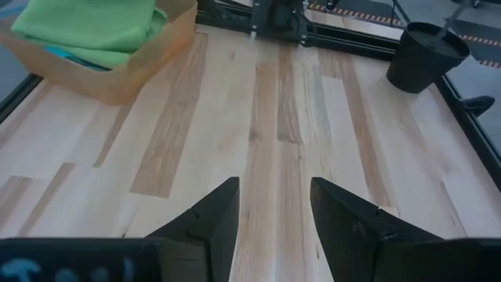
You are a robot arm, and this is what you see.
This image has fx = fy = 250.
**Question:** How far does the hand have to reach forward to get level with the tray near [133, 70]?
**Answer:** Approx. 10.7 in.

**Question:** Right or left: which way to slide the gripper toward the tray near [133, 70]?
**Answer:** Left.

